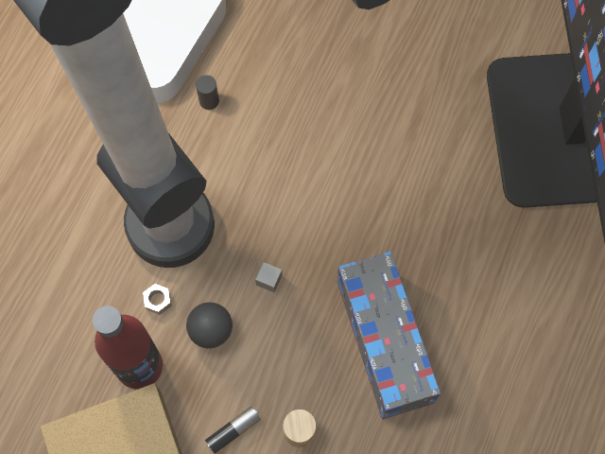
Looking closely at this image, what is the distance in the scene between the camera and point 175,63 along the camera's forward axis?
4.837 feet

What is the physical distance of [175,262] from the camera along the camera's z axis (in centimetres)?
135.7

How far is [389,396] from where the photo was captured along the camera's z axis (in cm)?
125.2

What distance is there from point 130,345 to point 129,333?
0.64 inches

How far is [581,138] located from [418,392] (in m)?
0.420

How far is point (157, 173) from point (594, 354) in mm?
599

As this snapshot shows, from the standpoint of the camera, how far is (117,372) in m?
1.233

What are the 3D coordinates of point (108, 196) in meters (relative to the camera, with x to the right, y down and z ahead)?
(-0.258, -0.041, 1.412)

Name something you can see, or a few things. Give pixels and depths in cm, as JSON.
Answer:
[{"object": "bottle", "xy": [127, 348], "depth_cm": 117.5}, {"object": "battery", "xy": [233, 429], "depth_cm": 128.8}]

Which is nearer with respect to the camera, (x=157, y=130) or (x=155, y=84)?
(x=157, y=130)

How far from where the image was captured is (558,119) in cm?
143.7

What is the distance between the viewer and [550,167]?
4.637ft

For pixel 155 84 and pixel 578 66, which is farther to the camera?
pixel 155 84

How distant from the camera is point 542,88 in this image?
1452 millimetres

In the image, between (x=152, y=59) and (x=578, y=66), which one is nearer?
(x=578, y=66)

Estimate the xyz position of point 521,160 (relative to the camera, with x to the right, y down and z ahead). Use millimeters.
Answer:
(292, -89, 1417)

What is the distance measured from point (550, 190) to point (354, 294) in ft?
1.032

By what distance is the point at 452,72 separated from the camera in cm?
147.2
